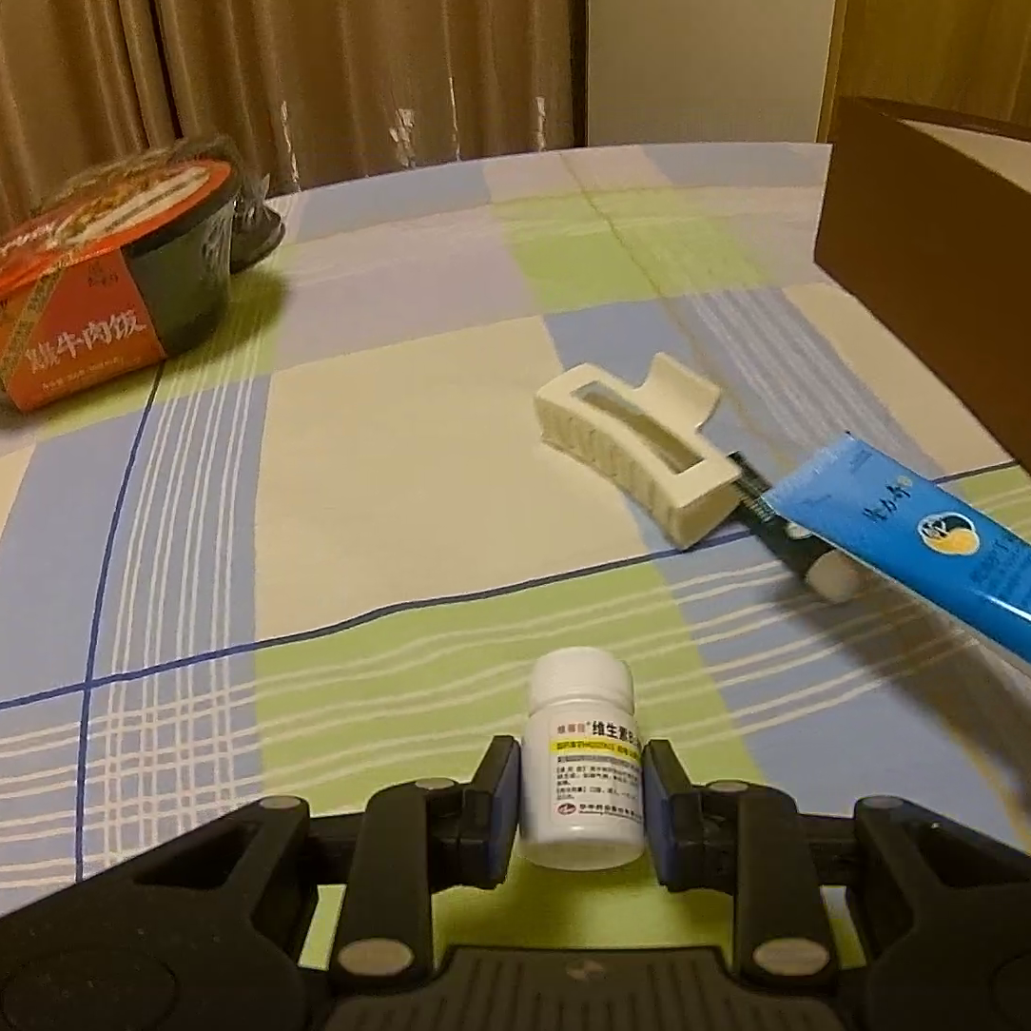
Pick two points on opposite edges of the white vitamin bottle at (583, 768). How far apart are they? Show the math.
Physical span ~ 5.1 cm
Edges: (583, 647), (583, 871)
Span in pixels = 871 - 647 = 224 px
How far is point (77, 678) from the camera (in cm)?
21.6
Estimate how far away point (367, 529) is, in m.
0.262
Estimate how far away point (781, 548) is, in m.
0.251
